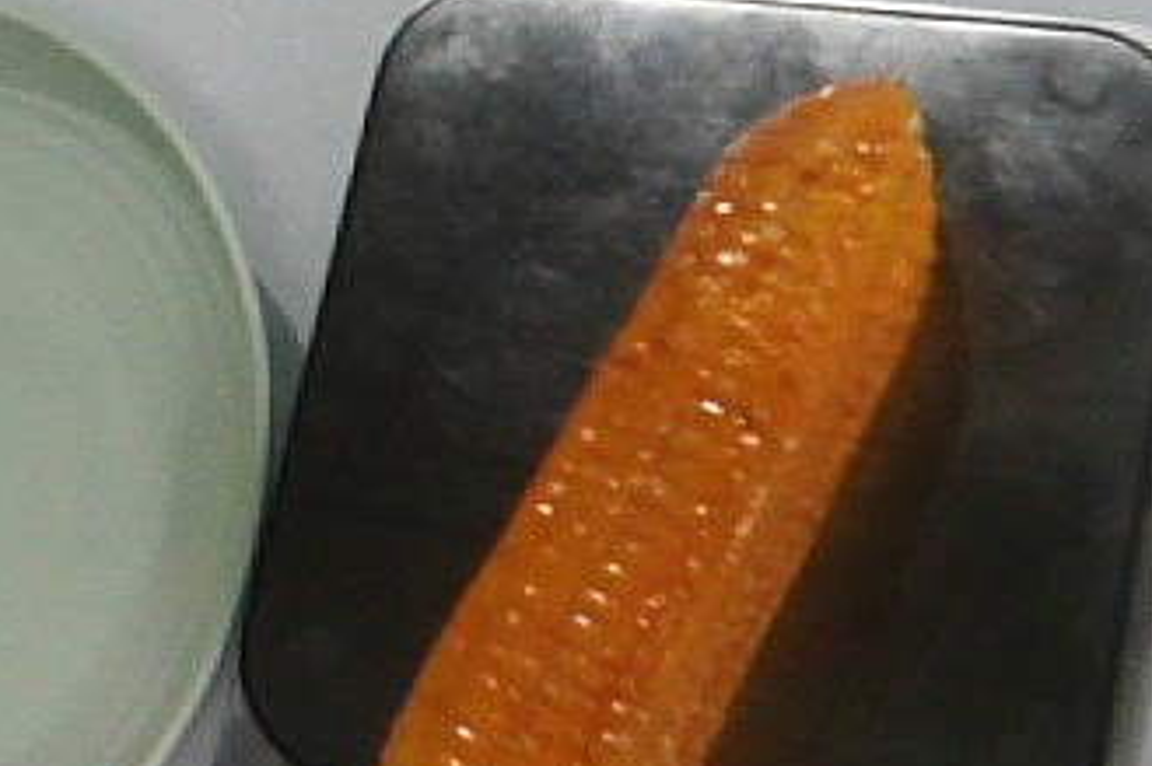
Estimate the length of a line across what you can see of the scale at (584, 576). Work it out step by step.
Real size ~ 13.7 cm
Edge pixels: (274, 503), (1129, 706)
Size in the image = sqrt((1129 - 274)**2 + (706 - 503)**2) = 879 px
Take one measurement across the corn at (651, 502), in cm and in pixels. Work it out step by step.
Real size ~ 3.8 cm
Edge pixels: (550, 452), (794, 574)
Size in the image = sqrt((794 - 550)**2 + (574 - 452)**2) = 273 px
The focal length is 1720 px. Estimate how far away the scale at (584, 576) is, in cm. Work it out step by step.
Distance from the camera = focal length * real size / size in the image = 1720 * 13.7 / 879 = 26.8 cm
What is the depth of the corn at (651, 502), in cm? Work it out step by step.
Distance from the camera = focal length * real size / size in the image = 1720 * 3.8 / 273 = 23.9 cm
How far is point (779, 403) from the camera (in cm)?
23.5
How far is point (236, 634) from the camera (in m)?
0.30
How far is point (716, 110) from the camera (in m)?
0.28
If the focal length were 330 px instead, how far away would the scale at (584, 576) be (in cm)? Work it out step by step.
Distance from the camera = focal length * real size / size in the image = 330 * 13.7 / 879 = 5.1 cm
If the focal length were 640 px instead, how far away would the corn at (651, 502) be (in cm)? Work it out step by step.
Distance from the camera = focal length * real size / size in the image = 640 * 3.8 / 273 = 8.9 cm
